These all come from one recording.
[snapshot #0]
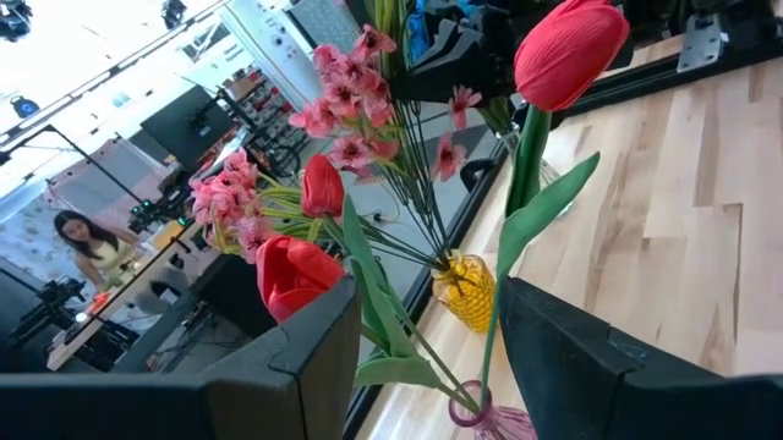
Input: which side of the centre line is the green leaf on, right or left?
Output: right
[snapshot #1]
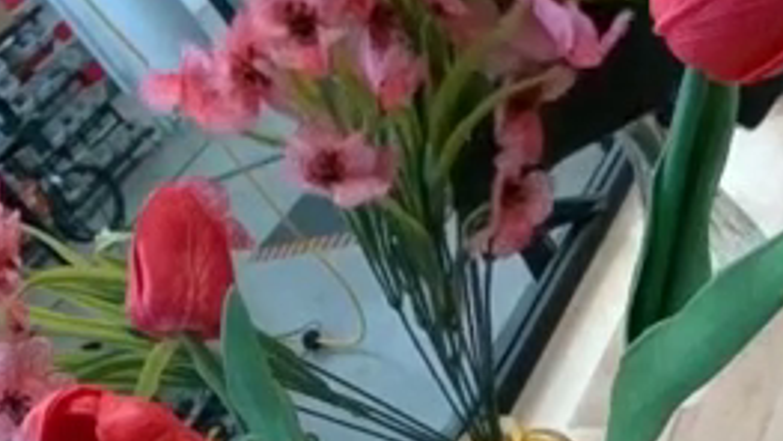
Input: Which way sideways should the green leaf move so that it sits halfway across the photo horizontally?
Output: left
